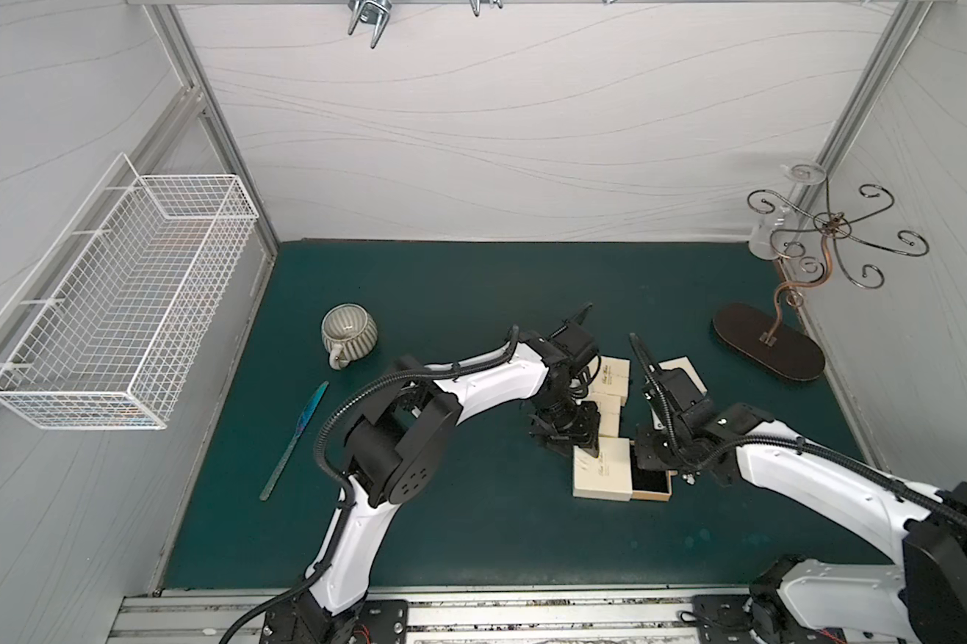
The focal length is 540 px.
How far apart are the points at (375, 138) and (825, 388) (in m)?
0.988
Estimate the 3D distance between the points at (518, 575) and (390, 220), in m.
0.789
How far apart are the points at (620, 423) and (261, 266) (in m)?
0.862
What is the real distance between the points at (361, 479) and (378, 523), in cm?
5.9
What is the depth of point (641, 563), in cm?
81.8
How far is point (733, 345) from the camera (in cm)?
105.0
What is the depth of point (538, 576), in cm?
79.6
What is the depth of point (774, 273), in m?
1.208
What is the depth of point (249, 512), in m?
0.853
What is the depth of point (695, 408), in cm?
68.4
